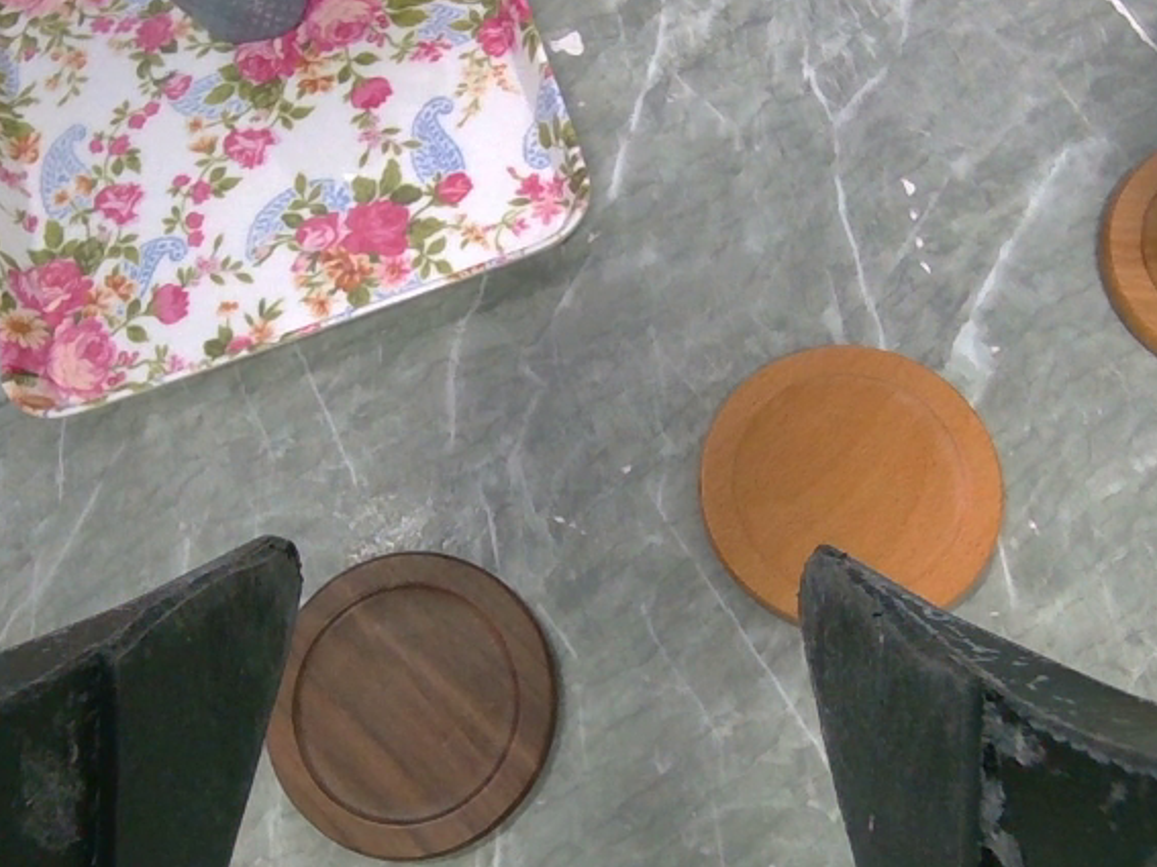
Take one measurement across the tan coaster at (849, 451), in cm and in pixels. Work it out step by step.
Real size ≈ 8.9 cm
Edges: (703, 495), (999, 464)
Size in pixels = √((999 - 703)² + (495 - 464)²) = 298 px
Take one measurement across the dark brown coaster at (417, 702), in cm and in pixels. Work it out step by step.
Real size ≈ 8.8 cm
Edges: (379, 857), (453, 560)
Size in pixels = √((453 - 379)² + (857 - 560)²) = 306 px
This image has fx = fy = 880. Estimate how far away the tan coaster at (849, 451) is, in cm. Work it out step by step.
Depth = focal length · real size / size in pixels = 880 · 8.9 / 298 = 26.3 cm
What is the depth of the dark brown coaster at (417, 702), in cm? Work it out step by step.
Depth = focal length · real size / size in pixels = 880 · 8.8 / 306 = 25.3 cm
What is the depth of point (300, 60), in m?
0.34
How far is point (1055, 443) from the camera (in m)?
0.27
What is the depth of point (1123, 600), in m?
0.26
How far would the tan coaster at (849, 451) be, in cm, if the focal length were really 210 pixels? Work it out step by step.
Depth = focal length · real size / size in pixels = 210 · 8.9 / 298 = 6.3 cm
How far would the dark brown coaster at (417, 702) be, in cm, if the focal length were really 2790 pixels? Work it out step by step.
Depth = focal length · real size / size in pixels = 2790 · 8.8 / 306 = 80.2 cm
